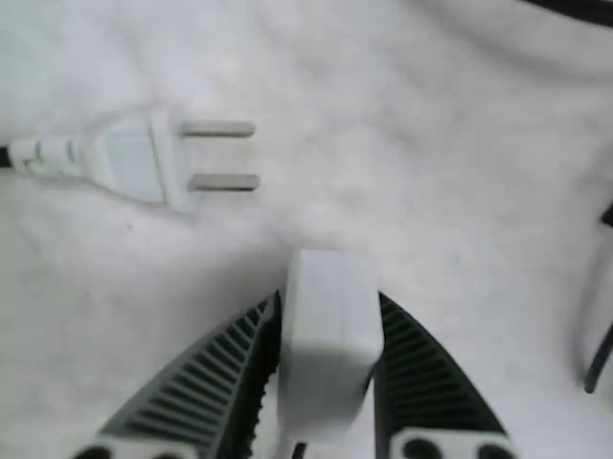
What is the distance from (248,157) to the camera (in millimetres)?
106

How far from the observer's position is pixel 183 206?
10.5 centimetres

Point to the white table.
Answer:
(460, 143)

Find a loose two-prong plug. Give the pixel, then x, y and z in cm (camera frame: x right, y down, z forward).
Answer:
[129,165], at (-3.9, -1.4, 9.5)

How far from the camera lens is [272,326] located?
0.378ft

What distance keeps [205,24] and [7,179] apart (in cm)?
6.2

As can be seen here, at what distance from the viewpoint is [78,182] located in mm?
107

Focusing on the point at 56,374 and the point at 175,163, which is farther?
the point at 56,374

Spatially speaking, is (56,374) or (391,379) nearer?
(391,379)

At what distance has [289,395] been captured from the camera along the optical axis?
0.357 ft

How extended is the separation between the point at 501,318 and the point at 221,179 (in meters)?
0.093

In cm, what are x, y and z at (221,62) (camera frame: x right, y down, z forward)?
(-1.9, -3.7, 9.6)

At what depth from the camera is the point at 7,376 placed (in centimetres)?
13.6

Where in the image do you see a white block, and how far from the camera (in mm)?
(326, 330), 100 mm

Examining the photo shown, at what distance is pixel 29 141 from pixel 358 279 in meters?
0.084

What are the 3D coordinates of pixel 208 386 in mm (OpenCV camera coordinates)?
(-21, 32, 90)

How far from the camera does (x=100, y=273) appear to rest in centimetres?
12.0

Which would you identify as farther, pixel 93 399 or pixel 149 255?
pixel 93 399

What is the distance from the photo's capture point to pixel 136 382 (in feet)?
0.457

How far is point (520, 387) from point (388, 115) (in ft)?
0.346
